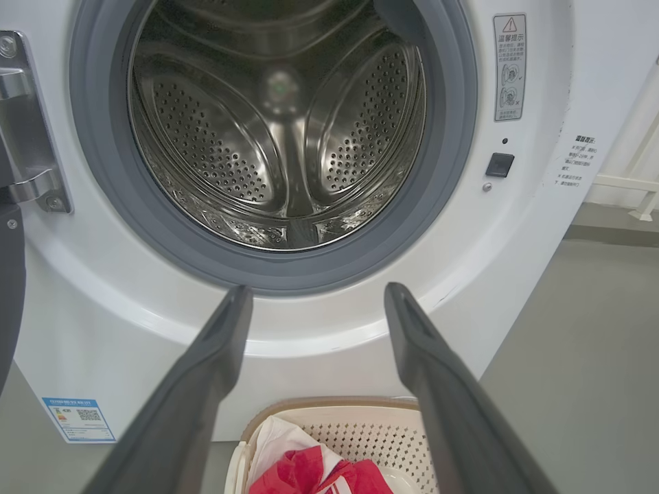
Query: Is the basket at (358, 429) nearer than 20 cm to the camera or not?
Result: no
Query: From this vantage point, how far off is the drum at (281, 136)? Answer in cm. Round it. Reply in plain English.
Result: The drum at (281, 136) is at a depth of 64 cm.
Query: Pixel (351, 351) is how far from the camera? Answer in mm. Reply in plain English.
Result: The distance from the camera to pixel (351, 351) is 411 mm.
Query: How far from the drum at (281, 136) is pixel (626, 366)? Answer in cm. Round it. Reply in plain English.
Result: Straight-line distance, pixel (626, 366) to the drum at (281, 136): 96 cm.
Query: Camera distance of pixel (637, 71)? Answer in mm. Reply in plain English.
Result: The distance between the lens and pixel (637, 71) is 280 mm.
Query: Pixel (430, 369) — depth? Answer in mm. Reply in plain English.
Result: From the viewpoint of this photo, pixel (430, 369) is 73 mm away.
